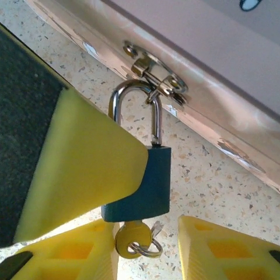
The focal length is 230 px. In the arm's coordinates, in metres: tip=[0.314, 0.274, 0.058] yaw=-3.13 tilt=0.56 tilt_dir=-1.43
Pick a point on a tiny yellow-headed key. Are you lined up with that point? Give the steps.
Tiny yellow-headed key: pixel (132, 238)
Going straight down, the gripper lands at: (149, 227)
Error right in the picture ≈ -0.005 m
Error up in the picture ≈ -0.001 m
Picture right, in the arm's axes = (cos(yaw), sin(yaw)) = (cos(-3.13), sin(-3.13)) = (-1.000, -0.012)
Picture up, in the arm's axes = (-sin(yaw), cos(yaw)) = (0.012, -1.000)
Move = error right · picture right + error up · picture up = -0.005 · (-1.000, -0.012) + (-0.001) · (0.012, -1.000) = (0.005, 0.001) m
New position = tip + move = (0.314, 0.274) + (0.005, 0.001) = (0.319, 0.275) m
Length of the move = √(0.005² + 0.001²) = 0.005 m
Lined up (within 0.02 m)? 0.005 < 0.02, so yes
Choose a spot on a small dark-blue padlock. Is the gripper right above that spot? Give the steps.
Small dark-blue padlock: pixel (143, 184)
Going straight down, the gripper lands at: (149, 227)
Error right in the picture ≈ -0.001 m
Error up in the picture ≈ 0.019 m
Picture right, in the arm's axes = (cos(yaw), sin(yaw)) = (cos(-3.13), sin(-3.13)) = (-1.000, -0.012)
Picture up, in the arm's axes = (-sin(yaw), cos(yaw)) = (0.012, -1.000)
Move = error right · picture right + error up · picture up = -0.001 · (-1.000, -0.012) + 0.019 · (0.012, -1.000) = (0.001, -0.019) m
New position = tip + move = (0.314, 0.274) + (0.001, -0.019) = (0.315, 0.255) m
Length of the move = √(0.001² + (-0.019)²) = 0.019 m
Lined up (within 0.02 m)? 0.019 < 0.02, so yes
